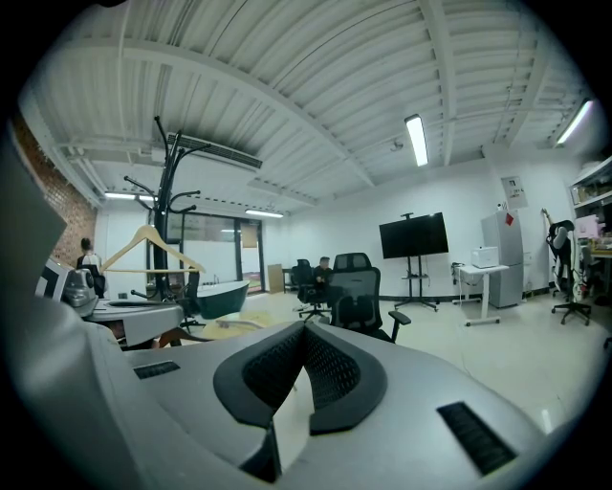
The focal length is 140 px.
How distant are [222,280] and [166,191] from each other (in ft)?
22.337

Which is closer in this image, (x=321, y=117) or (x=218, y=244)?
(x=321, y=117)

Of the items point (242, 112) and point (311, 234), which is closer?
point (242, 112)

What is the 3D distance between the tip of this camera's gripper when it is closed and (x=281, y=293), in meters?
7.803

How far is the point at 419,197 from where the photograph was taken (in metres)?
3.833

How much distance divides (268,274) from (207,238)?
3.560 meters

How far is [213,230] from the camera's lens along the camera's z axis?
6406 mm

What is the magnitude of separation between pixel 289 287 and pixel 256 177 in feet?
19.241

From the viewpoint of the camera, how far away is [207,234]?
6.156m

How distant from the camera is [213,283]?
19.827 feet

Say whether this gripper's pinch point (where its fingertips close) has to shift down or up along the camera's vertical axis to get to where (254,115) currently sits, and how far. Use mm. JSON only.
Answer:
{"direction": "up", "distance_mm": 2277}

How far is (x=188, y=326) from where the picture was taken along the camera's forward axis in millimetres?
2898

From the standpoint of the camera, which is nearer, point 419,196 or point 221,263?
point 419,196

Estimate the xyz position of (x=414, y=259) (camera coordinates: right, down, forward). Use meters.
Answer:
(3.467, 0.568, 3.665)

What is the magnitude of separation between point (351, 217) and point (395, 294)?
3268 millimetres

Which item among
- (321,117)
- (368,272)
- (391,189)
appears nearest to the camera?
(368,272)

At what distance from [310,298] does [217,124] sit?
4313 millimetres

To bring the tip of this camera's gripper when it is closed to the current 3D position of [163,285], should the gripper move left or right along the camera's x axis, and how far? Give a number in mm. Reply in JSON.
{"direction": "left", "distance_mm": 601}

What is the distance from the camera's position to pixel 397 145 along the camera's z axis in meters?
2.363

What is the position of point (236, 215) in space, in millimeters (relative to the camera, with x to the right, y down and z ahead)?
(-3151, -1289, 7247)

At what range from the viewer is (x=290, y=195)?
573.3 centimetres

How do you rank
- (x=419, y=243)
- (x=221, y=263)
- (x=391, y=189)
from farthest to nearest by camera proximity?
(x=221, y=263), (x=391, y=189), (x=419, y=243)

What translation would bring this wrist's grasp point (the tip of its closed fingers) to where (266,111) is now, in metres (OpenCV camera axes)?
(-0.532, -2.292, 1.924)

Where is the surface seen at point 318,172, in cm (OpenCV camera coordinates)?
(67.0, -213.6, 434.9)

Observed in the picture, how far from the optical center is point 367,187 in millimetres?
5185

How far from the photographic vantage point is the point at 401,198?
4280 mm

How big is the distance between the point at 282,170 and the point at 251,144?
4.663ft
